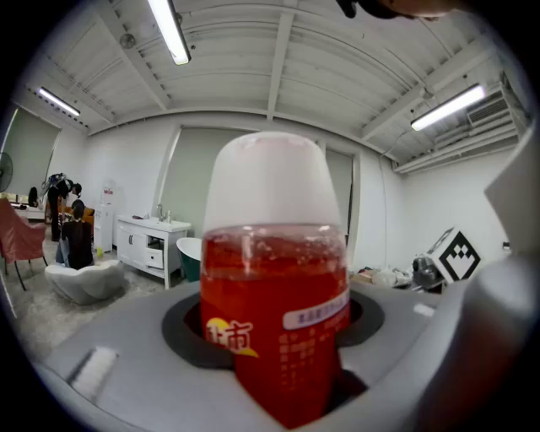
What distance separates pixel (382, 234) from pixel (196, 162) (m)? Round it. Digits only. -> 3.5
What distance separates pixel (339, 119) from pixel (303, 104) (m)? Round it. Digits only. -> 0.7
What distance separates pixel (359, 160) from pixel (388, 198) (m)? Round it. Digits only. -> 1.0
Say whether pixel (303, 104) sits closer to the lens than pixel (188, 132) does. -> yes
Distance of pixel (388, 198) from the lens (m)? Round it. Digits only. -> 2.0
